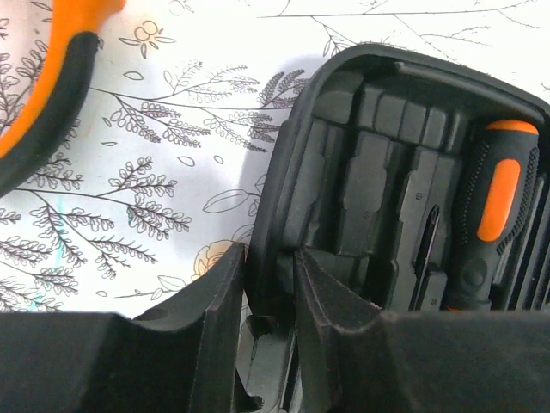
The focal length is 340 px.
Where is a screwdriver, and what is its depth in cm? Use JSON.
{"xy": [495, 191], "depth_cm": 15.3}
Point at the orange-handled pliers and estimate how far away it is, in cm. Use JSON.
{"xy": [40, 126], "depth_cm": 10.3}
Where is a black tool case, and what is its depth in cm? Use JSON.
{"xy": [382, 151], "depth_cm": 14.4}
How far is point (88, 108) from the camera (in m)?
0.122
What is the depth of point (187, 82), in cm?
13.2
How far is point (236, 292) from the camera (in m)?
0.111
